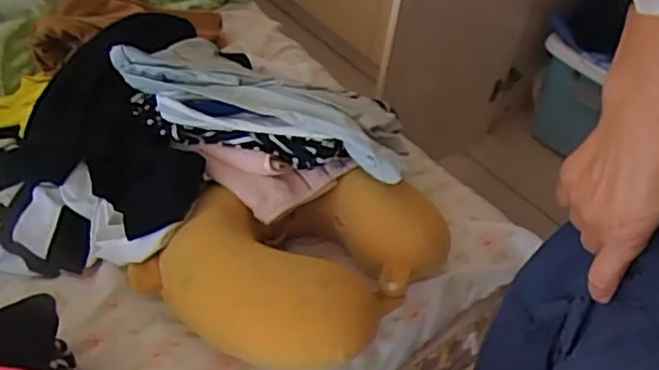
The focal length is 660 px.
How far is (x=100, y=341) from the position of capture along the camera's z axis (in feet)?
2.038

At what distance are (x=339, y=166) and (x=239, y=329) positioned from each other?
22.9cm

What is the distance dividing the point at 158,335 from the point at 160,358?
0.083 ft

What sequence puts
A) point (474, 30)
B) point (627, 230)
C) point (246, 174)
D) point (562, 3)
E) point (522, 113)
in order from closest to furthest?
point (627, 230) < point (246, 174) < point (474, 30) < point (562, 3) < point (522, 113)

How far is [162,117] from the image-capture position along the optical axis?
702 mm

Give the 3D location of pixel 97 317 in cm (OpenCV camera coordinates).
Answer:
(-22.6, 12.9, 63.9)

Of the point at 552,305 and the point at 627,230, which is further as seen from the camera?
the point at 552,305

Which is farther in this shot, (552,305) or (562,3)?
(562,3)

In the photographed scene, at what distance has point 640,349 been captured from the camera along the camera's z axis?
0.427m

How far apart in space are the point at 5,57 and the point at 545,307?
724 mm

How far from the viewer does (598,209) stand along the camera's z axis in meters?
0.416

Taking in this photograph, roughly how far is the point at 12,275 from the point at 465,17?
93.7 cm

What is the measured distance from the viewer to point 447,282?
0.707 meters

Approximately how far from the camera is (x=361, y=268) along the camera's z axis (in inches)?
27.57

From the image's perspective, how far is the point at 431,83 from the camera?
1362 millimetres

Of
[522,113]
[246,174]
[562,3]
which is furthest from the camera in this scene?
[522,113]

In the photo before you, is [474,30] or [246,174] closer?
[246,174]

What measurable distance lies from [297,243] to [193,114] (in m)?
0.198

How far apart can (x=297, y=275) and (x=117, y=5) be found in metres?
0.559

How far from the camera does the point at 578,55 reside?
52.89 inches

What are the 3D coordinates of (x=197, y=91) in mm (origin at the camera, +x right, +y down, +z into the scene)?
(-135, -96, 667)

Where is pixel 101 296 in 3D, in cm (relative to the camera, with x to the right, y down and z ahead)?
(-22.8, 11.2, 65.6)

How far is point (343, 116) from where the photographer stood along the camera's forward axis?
2.122ft
